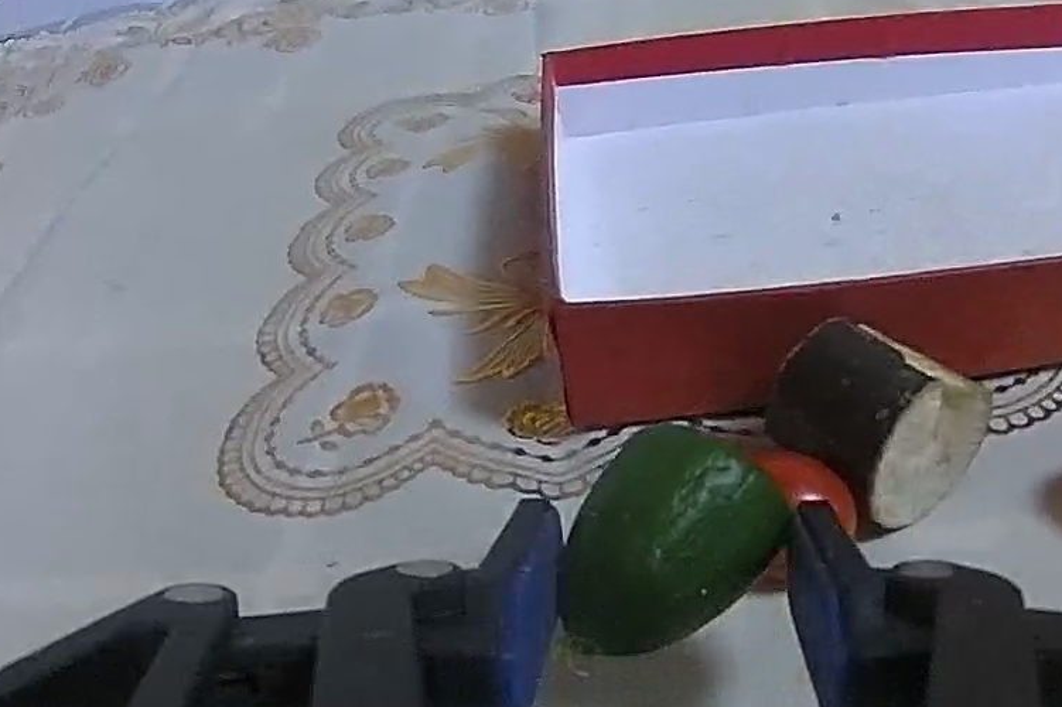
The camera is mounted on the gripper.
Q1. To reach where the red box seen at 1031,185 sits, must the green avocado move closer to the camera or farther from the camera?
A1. farther

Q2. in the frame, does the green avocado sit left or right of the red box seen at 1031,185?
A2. left

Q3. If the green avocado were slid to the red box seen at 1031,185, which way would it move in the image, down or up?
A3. up

